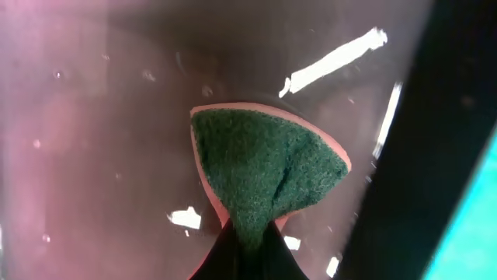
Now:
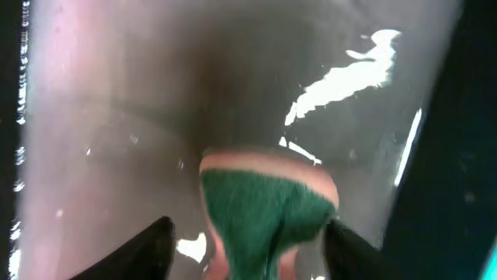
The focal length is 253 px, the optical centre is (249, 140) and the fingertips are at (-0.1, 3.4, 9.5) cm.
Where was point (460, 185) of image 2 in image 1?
[457, 91]
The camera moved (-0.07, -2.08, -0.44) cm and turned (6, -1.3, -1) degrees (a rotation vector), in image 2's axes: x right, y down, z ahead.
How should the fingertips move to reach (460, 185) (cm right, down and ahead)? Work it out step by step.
In image 1: (457, 91)
Lens distortion: small
Corrected for the turn = (457, 91) rotated by (-6, 1.3, 1) degrees = (464, 121)
Shift in y = 121 - 185 = -64 px
Pixels from centre = 121 - 140 = -19 px
Depth = (focal length * move down - pixels from centre * move ahead) / shift = (253 * (-2.08) - (-19) * (-0.44)) / (-64) = (-526.24 - 8.36) / (-64) = -534.6 / (-64) = 8.4 cm
Right of the camera = (x - centre x) * depth / focal length = (460 - 249) * 8.4 / 253 = 7.0 cm
Down from the camera = (y - centre y) * depth / focal length = (185 - 140) * 8.4 / 253 = 1.5 cm
Offset = (right, down, depth) - fingertips = (7.0, 1.5, 8.4) - (-0.1, 3.4, 9.5) = (7.1, -1.9, -1.1) cm
Between the fingers? no
